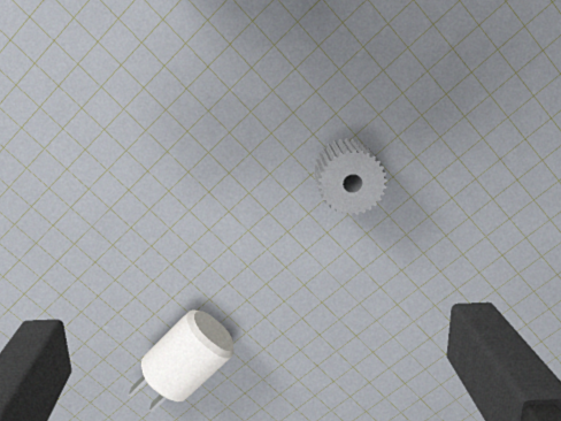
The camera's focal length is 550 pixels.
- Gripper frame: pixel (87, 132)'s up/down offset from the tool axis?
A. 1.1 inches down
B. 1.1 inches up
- B
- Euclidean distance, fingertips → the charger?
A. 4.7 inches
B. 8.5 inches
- A
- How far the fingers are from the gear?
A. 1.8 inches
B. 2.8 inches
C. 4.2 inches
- C
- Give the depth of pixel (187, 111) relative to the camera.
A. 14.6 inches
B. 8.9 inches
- B
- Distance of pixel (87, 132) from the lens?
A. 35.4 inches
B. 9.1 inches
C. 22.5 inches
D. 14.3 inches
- B
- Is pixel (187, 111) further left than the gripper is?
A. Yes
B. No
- A
